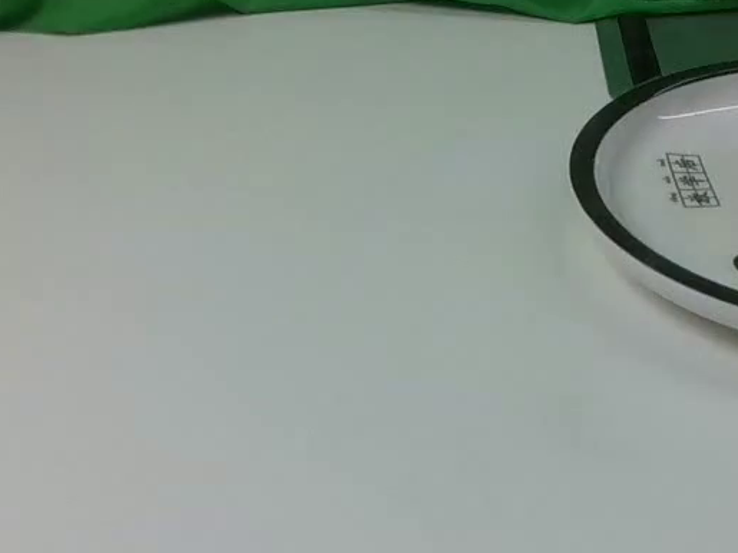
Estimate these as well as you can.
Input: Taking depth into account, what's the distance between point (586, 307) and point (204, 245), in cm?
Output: 13.1 cm
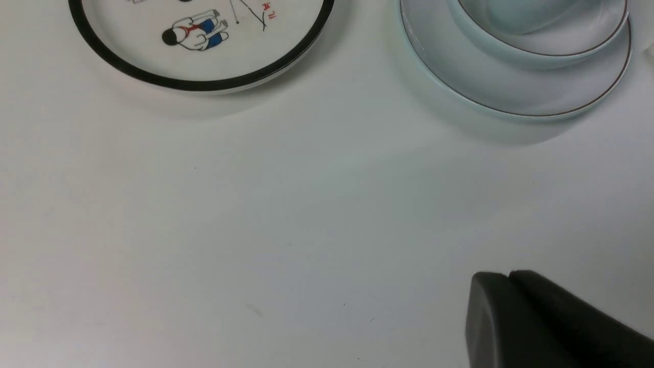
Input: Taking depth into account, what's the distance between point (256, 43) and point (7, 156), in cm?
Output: 18.1 cm
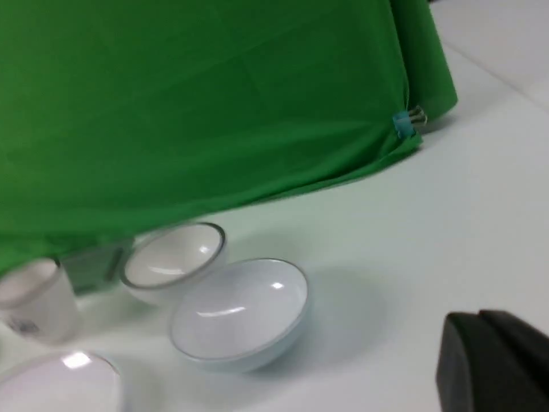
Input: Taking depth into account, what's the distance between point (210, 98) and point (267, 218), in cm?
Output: 16.2 cm
